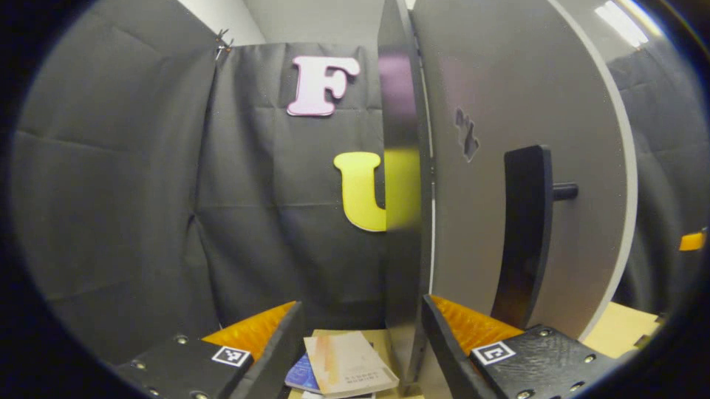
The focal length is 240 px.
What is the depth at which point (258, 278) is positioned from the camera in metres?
0.78

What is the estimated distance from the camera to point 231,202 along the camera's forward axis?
77.4 cm

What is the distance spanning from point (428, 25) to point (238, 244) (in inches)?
35.30

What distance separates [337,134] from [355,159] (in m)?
0.14

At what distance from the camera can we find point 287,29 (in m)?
1.86

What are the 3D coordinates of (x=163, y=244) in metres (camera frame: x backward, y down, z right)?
(-0.519, 0.165, -0.565)

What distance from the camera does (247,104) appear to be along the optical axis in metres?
0.81

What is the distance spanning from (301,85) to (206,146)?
19.43 inches

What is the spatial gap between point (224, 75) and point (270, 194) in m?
0.64

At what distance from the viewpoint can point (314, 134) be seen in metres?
0.89

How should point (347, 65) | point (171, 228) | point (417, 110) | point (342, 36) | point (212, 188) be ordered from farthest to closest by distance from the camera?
point (342, 36), point (347, 65), point (212, 188), point (171, 228), point (417, 110)

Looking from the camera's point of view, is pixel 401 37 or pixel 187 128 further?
pixel 187 128

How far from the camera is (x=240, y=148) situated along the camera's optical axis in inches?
31.37

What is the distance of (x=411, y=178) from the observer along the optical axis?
370mm

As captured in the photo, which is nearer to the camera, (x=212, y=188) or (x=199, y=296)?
(x=199, y=296)

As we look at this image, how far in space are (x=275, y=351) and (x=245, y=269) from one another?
80.5cm

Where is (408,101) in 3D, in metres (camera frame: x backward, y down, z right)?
(-0.349, -0.181, 0.089)

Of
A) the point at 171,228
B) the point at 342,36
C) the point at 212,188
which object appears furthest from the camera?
the point at 342,36

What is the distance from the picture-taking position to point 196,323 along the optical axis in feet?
1.83

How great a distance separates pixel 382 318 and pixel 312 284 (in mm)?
332

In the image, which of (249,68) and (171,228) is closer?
(171,228)

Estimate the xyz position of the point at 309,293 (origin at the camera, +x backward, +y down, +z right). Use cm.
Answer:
(-82.9, 41.1, -17.1)

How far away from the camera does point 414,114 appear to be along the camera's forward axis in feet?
1.07
